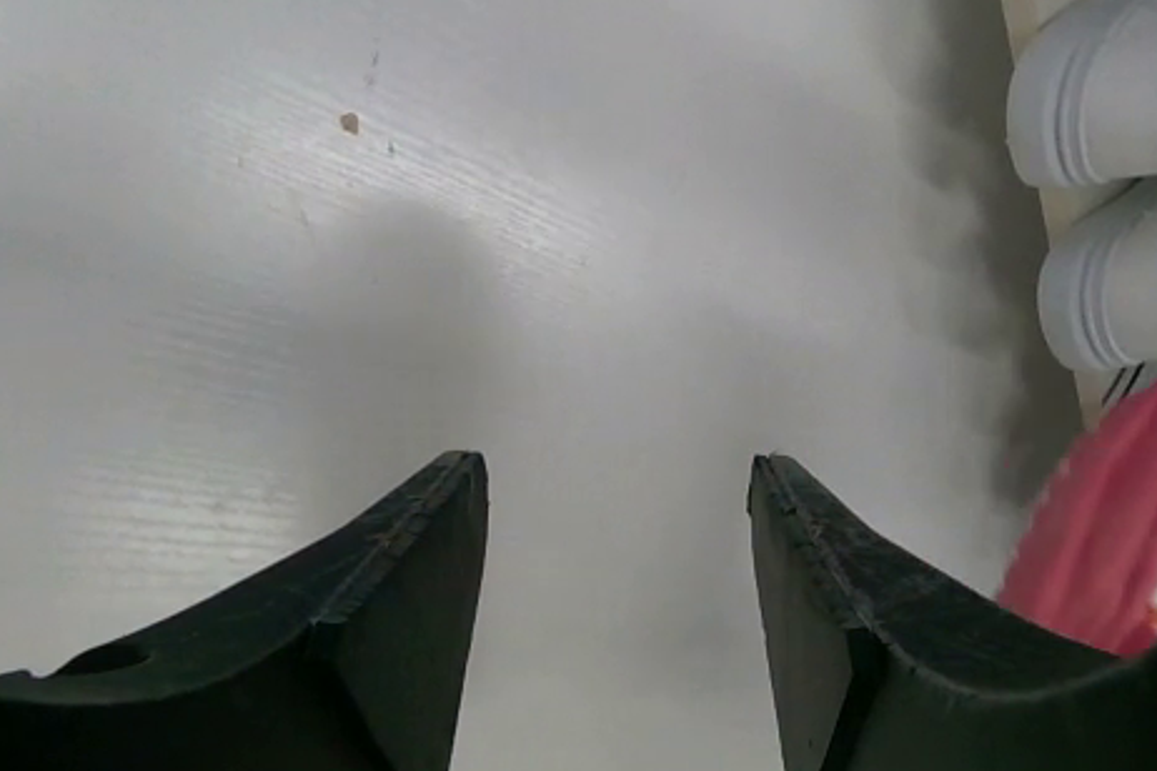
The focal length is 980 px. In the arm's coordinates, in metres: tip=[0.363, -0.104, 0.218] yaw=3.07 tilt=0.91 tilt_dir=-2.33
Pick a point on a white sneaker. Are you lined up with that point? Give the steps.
White sneaker: pixel (1118, 83)
Where the gripper would land if it went straight down: (222, 300)
Offset right in the picture ≈ 0.324 m
Offset up in the picture ≈ 0.068 m
Picture right, in the arm's axes = (cos(yaw), sin(yaw)) = (cos(3.07), sin(3.07)) = (-0.997, 0.072)
Picture up, in the arm's axes = (-sin(yaw), cos(yaw)) = (-0.072, -0.997)
Move = offset right × picture right + offset up × picture up = 0.324 × (-0.997, 0.072) + 0.068 × (-0.072, -0.997) = (-0.328, -0.044) m
Goal = tip + move = (0.363, -0.104) + (-0.328, -0.044) = (0.035, -0.148) m
Length of the move = √((-0.328)² + (-0.044)²) = 0.331 m
Lined up (within 0.02 m)? 0.331 ≥ 0.02, so no
